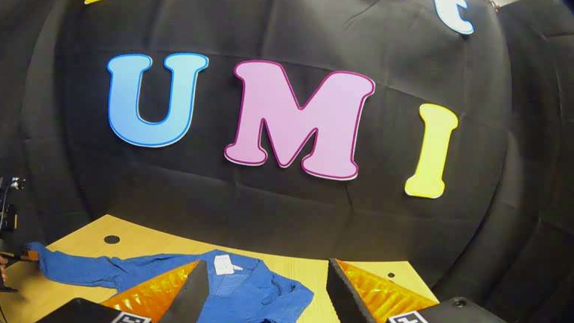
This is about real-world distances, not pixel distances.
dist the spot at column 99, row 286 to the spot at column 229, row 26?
It's about 82.3 cm.
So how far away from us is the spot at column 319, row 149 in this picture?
That's 59.8 cm.
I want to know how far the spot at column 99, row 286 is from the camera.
Estimated at 34.3 cm.
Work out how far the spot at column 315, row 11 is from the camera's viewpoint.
It's roughly 53.4 cm from the lens.
